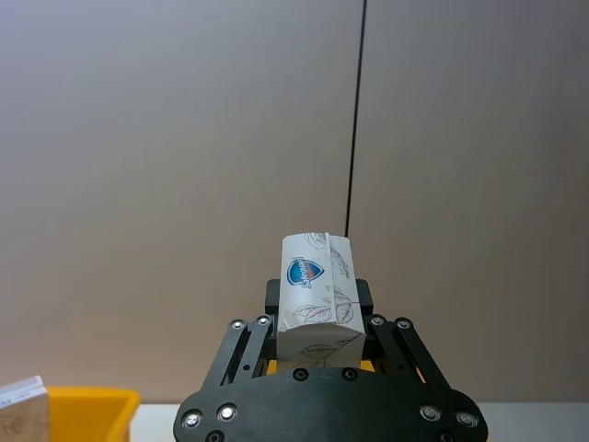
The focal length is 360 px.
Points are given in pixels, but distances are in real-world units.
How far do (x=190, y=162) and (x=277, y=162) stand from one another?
0.099 meters

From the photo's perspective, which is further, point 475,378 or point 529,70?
point 475,378

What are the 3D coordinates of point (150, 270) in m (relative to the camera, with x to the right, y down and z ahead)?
(-0.171, 0.058, 0.423)

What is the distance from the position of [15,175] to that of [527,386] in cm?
69.8

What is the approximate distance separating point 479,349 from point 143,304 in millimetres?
439

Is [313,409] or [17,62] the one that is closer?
[313,409]

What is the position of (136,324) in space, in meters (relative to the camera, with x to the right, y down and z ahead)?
(-0.191, 0.125, 0.432)

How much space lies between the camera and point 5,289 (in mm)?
412

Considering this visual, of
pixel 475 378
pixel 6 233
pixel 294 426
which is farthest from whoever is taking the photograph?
pixel 475 378

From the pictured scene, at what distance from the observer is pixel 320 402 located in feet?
0.370

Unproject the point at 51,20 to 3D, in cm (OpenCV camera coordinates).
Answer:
(-25.5, -20.9, 37.4)

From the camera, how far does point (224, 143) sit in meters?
0.409

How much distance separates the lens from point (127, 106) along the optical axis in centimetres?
39.3

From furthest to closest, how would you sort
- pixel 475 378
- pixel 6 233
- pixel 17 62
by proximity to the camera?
pixel 475 378, pixel 6 233, pixel 17 62

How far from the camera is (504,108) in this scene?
1.417 ft

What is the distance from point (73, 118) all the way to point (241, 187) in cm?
19.6

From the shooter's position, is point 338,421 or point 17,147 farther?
point 17,147

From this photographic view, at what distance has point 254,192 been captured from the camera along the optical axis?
0.421 m

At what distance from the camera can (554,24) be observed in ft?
1.381

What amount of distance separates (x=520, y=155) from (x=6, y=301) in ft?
2.090

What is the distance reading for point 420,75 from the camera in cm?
41.8

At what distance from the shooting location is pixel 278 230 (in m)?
0.430

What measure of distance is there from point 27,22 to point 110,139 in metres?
0.140
